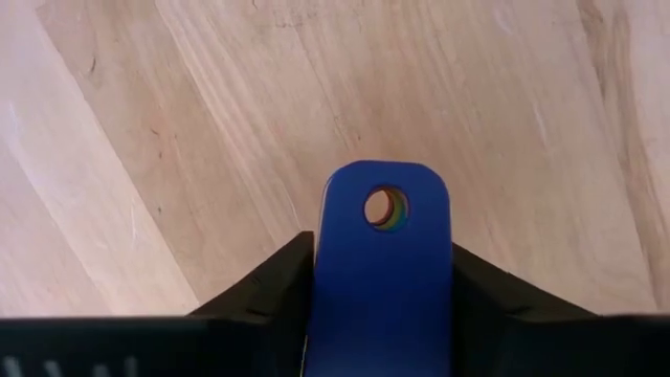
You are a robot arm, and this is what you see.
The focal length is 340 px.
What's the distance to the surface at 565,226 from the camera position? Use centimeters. 13.2 centimeters.
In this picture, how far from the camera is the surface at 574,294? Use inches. 5.4 inches.
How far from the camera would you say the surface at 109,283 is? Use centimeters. 16.0 centimeters.
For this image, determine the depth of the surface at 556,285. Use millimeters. 137 millimeters.
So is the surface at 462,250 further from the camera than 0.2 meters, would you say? No.
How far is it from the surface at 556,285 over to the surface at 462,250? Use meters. 0.077 meters.
